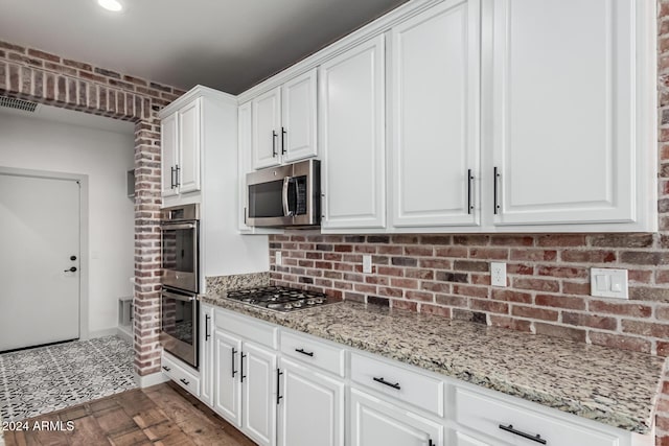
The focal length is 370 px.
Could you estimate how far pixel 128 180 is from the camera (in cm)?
500

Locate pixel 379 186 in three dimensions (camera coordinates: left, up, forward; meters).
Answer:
(-0.24, 0.19, 1.95)

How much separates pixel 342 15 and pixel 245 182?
1.37 metres

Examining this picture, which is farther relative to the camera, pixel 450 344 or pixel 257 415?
pixel 257 415

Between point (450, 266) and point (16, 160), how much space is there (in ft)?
16.2

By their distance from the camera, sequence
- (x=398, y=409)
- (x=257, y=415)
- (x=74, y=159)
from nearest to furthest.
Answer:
(x=398, y=409) < (x=257, y=415) < (x=74, y=159)

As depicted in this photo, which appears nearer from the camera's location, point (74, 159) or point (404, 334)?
point (404, 334)

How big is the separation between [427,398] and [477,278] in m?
0.72

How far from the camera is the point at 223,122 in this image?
9.53ft

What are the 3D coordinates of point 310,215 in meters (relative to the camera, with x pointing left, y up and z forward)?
(0.14, 0.04, 2.24)

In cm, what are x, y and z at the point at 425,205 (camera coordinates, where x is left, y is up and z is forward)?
(-43, 8, 174)

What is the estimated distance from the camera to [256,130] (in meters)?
2.77

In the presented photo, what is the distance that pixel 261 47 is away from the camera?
277 centimetres

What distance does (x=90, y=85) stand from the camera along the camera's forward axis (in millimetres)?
2951

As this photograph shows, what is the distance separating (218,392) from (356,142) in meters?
1.95

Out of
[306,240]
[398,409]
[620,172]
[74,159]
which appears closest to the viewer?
[620,172]

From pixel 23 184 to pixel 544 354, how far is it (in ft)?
17.6

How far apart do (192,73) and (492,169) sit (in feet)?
8.97

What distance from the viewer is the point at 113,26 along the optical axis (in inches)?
96.0

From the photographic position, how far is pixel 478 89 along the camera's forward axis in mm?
1554

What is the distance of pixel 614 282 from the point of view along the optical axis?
1452mm

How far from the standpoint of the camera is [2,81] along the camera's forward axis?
8.45ft
